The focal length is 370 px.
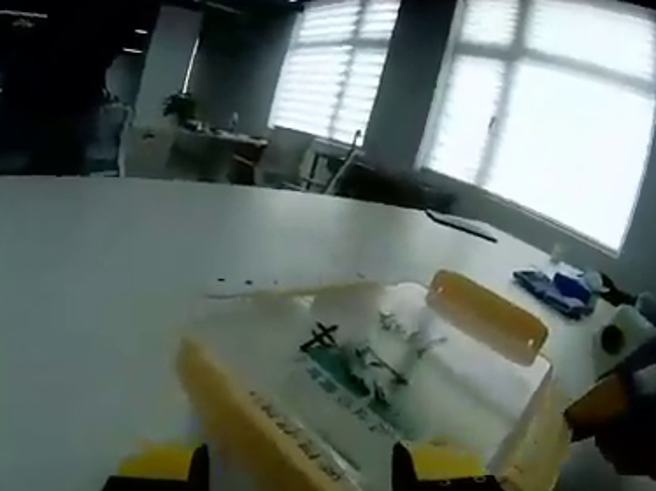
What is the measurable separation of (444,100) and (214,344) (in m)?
3.041

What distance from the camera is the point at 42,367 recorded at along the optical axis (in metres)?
0.207

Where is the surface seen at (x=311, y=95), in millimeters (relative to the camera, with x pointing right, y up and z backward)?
(-174, 1708, -3990)

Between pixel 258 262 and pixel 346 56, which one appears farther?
pixel 346 56

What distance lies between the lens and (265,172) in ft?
9.701

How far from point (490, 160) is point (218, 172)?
234.9 centimetres

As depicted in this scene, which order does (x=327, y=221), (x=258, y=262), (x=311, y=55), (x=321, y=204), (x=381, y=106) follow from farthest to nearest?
(x=311, y=55) → (x=381, y=106) → (x=321, y=204) → (x=327, y=221) → (x=258, y=262)

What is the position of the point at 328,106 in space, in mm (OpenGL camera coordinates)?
(20, 1487, -3774)

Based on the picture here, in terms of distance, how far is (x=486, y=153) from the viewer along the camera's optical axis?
8.171 feet

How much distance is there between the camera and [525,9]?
2.124 meters

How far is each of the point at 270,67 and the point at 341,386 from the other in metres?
5.025

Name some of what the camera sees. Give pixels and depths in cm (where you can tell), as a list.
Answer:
- white bench (16, 339): 21.9 cm
- clear plastic storage bin (455, 383)

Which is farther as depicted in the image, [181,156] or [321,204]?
[181,156]

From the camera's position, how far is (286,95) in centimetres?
434.2

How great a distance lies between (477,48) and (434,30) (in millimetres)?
474

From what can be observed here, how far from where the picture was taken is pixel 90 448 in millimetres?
166

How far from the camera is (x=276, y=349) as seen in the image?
16.3 centimetres

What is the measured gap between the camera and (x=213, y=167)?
3.380 m
